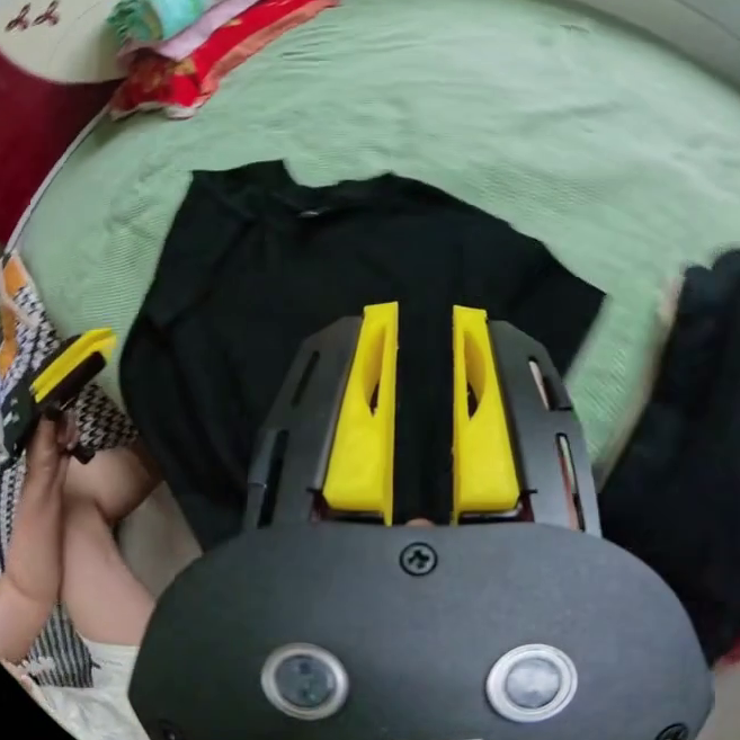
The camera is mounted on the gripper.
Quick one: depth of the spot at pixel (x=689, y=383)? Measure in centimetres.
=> ~14.9 cm.
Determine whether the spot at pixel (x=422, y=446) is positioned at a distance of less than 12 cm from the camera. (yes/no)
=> No.
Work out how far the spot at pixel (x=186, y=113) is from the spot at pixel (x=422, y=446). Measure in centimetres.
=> ~75.7 cm.
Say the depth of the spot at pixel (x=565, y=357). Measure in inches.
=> ~10.3 in.
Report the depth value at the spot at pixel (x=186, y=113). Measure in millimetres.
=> ~461 mm.
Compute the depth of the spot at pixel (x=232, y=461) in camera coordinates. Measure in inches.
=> ~12.3 in.
